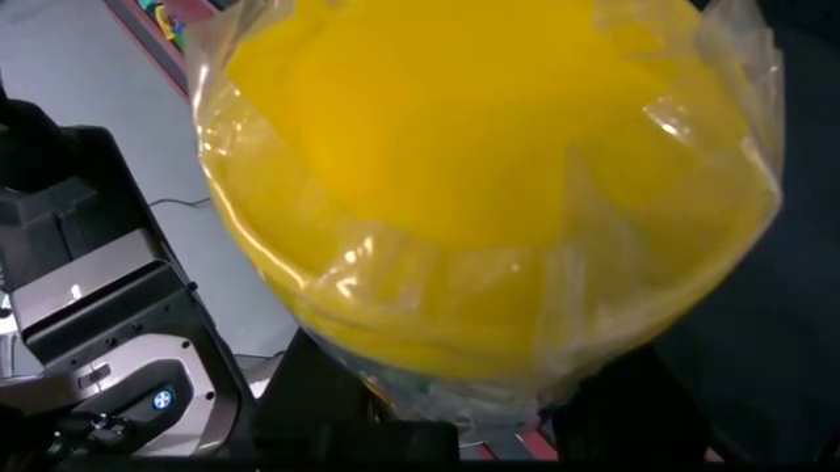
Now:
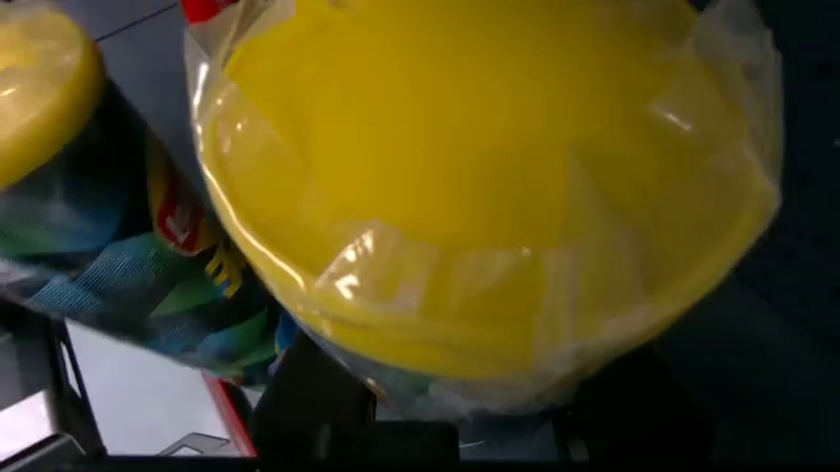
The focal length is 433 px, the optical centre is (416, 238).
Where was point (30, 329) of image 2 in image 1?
[118, 188]
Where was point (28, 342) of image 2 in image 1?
[118, 197]
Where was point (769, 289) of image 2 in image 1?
[792, 20]
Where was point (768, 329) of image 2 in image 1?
[793, 49]
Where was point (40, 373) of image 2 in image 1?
[134, 218]
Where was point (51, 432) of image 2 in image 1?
[156, 260]
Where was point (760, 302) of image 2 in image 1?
[784, 34]
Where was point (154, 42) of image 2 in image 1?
out of view
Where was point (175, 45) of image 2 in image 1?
out of view
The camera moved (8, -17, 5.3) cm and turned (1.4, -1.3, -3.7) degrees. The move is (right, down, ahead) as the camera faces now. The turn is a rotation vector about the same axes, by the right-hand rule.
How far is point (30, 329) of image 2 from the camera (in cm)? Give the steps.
In image 1: (118, 188)
Lens distortion: small
Corrected for the turn = (118, 188) rotated by (-1.4, 1.3, 3.7) degrees = (137, 181)
Shift in y = 181 - 329 = -148 px
Pixels from centre = 181 - 238 = -57 px
Depth = (focal length * move down - pixels from centre * move ahead) / shift = (433 * (-17) - (-57) * 5.3) / (-148) = (-7361 - (-302.1)) / (-148) = -7058.9 / (-148) = 47.7 cm
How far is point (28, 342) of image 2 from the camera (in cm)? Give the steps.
In image 1: (118, 197)
Lens distortion: small
Corrected for the turn = (118, 197) rotated by (-1.4, 1.3, 3.7) degrees = (136, 190)
Shift in y = 190 - 342 = -152 px
Pixels from centre = 190 - 238 = -48 px
Depth = (focal length * move down - pixels from centre * move ahead) / shift = (433 * (-17) - (-48) * 5.3) / (-152) = (-7361 - (-254.4)) / (-152) = -7106.6 / (-152) = 46.8 cm
